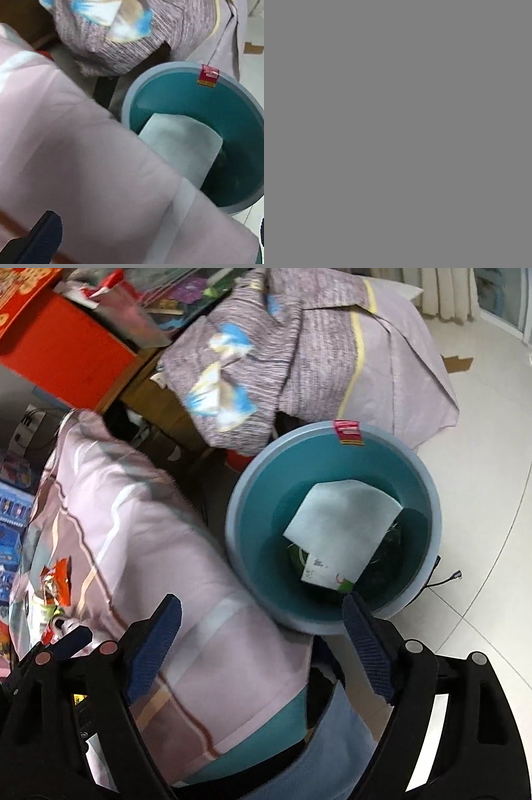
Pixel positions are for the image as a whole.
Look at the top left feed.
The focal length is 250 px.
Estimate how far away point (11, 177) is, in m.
0.170
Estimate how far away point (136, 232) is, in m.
0.179
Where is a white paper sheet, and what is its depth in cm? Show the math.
Pixel: (179, 143)
Edge pixels: (151, 115), (212, 165)
Apparent span = sqrt((212 - 151)^2 + (165 - 115)^2) = 79 px
Actual span ≈ 13.8 cm
Depth = focal length * actual span / apparent span = 250 * 13.8 / 79 = 43.7 cm
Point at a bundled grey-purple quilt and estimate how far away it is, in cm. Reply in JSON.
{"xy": [135, 1], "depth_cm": 31.0}
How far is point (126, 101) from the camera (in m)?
0.308
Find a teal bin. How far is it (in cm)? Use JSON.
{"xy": [248, 110], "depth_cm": 39.1}
